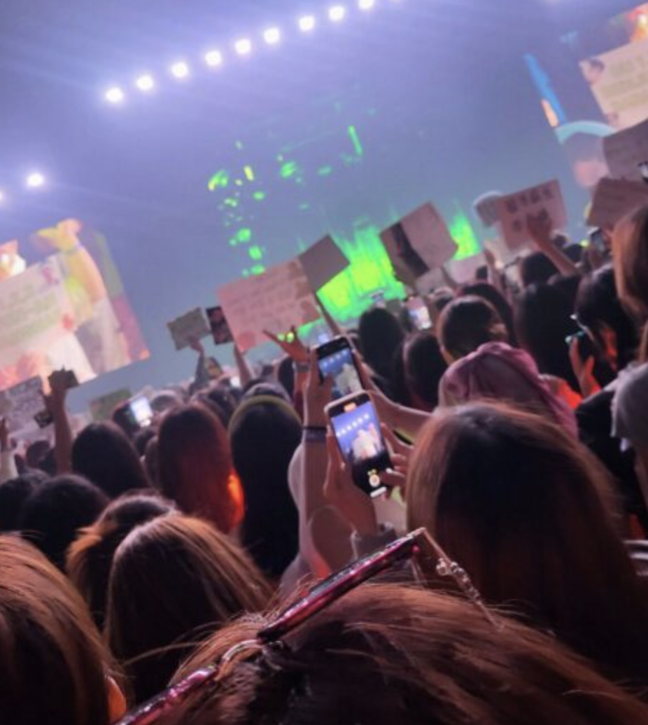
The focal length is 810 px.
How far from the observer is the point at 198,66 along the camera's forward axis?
1587cm

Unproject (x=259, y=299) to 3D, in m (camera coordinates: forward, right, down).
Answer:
(5.27, -0.42, -0.41)

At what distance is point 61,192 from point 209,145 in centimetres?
394

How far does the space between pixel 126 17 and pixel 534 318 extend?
32.2 ft

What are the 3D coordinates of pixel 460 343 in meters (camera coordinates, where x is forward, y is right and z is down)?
(2.92, 0.49, -0.07)

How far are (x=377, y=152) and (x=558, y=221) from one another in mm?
14711

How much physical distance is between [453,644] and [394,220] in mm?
18839

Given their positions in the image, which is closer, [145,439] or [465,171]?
[145,439]

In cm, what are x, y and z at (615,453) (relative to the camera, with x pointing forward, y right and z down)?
(225, 81, 25)

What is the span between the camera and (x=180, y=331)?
5.95 m

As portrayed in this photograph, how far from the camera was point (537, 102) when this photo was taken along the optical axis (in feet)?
56.0

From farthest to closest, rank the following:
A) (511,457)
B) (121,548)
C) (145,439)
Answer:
1. (145,439)
2. (121,548)
3. (511,457)

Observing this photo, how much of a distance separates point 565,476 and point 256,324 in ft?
13.7

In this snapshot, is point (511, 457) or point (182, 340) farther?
point (182, 340)

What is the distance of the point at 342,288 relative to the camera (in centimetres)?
1844

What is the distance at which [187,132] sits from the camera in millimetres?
18031

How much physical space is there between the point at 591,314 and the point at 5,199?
13691 mm

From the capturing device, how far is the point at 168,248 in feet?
65.0

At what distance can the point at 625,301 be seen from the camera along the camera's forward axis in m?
2.41

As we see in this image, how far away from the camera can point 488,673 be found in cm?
50

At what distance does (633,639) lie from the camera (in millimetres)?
1076

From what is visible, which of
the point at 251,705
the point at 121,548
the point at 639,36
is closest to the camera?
the point at 251,705

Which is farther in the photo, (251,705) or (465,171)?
(465,171)
